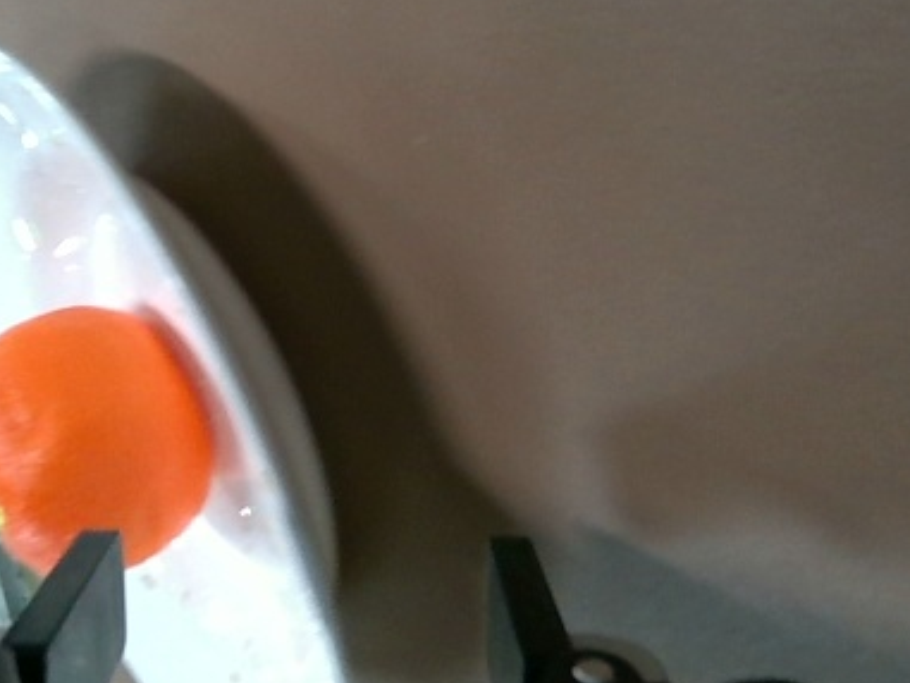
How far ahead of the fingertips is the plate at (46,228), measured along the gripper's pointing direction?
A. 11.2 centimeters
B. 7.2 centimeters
A.
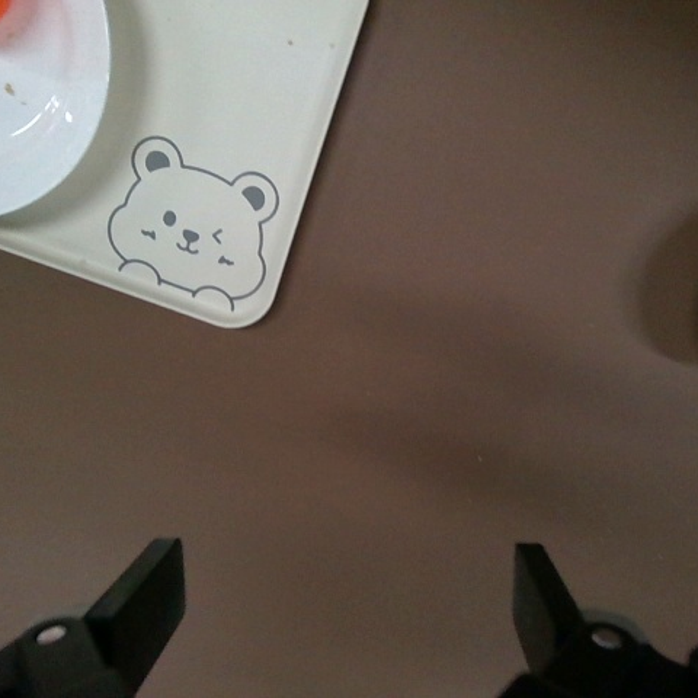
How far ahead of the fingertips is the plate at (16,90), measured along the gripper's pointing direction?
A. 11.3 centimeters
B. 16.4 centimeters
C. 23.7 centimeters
C.
